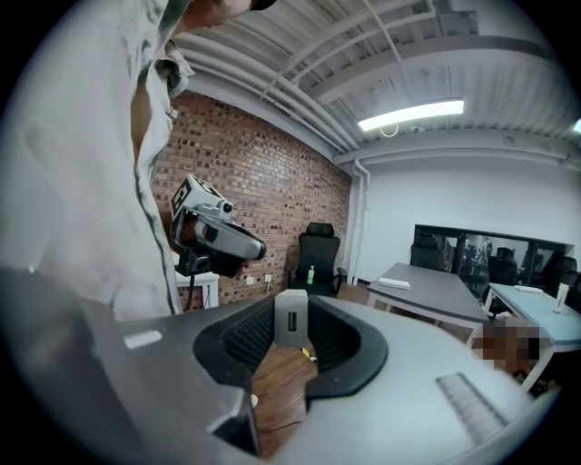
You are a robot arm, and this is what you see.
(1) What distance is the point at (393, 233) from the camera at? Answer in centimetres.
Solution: Approx. 211.3 cm
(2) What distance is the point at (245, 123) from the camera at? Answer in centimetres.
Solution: Approx. 125.2 cm
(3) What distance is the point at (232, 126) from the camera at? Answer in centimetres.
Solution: Approx. 117.7 cm
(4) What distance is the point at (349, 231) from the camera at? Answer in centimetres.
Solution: Approx. 279.8 cm
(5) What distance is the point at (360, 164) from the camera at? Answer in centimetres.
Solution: Approx. 206.5 cm
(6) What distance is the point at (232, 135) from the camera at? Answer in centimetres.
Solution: Approx. 119.5 cm
